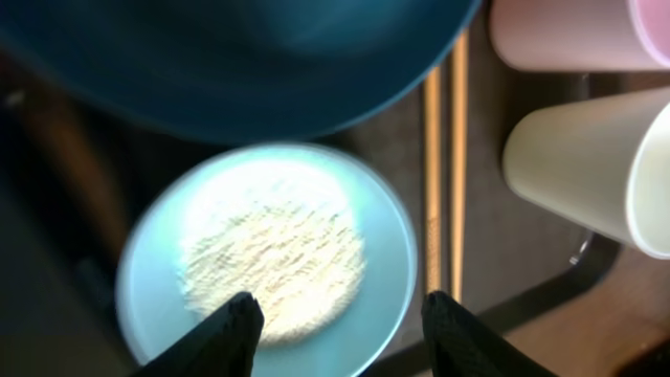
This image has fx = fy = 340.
**How far do the arm's fingertips sit from the pale blue bowl at pixel (336, 354)? Measure in m. Just the number.**
0.110

